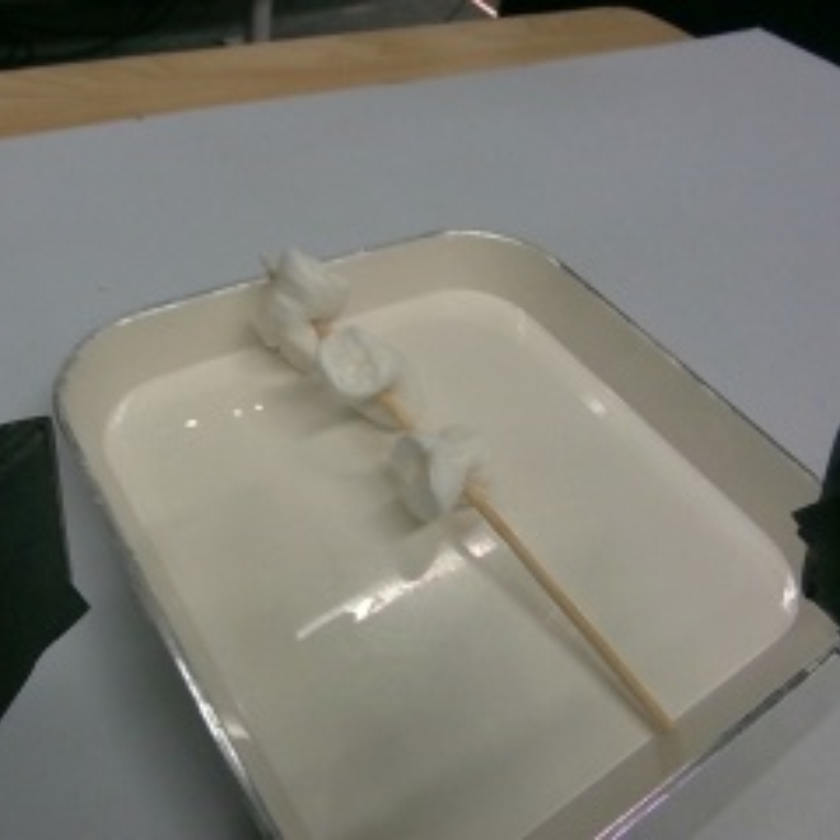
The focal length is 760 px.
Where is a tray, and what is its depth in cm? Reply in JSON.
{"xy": [418, 708], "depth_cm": 14.8}
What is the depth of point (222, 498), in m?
0.175
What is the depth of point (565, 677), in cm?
15.7
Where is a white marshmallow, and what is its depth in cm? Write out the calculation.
Pixel: (439, 460)
Edges: (397, 485), (488, 449)
Span in pixels = √((488 - 397)² + (485 - 449)²) = 98 px
Physical span ≈ 2.3 cm
Distance from the camera = focal length · physical span / span in pixels = 760 · 2.3 / 98 = 17.8 cm
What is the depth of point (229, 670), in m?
0.148
